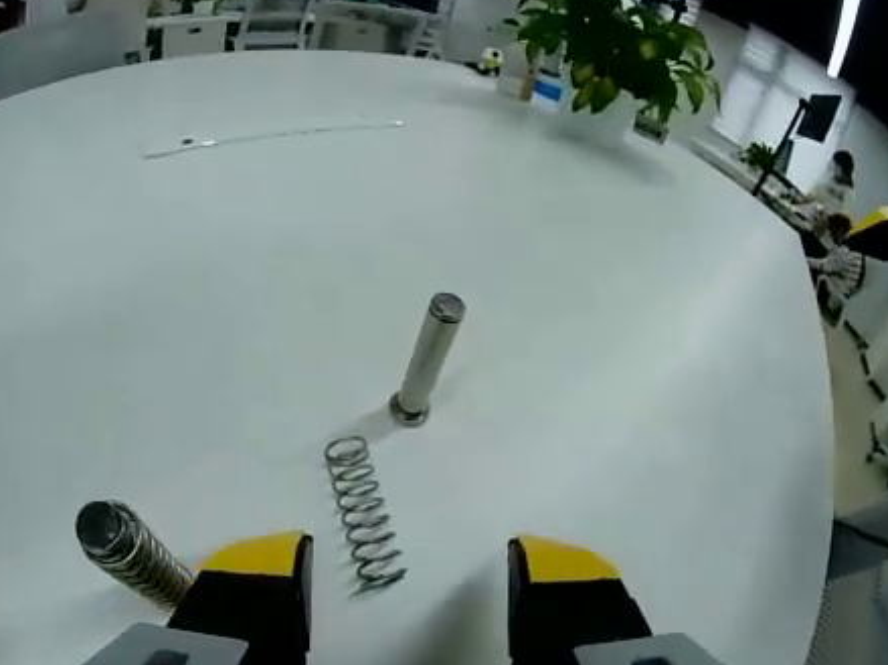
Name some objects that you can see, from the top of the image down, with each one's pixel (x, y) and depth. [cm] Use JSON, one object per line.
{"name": "white chair", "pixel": [193, 35], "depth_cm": 179.9}
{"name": "green potted plant", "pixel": [759, 156], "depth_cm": 261.7}
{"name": "thin metal rod", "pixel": [411, 403], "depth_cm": 16.5}
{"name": "metal spring", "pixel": [365, 520], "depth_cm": 13.6}
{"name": "metal spring", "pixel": [110, 534], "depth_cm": 6.1}

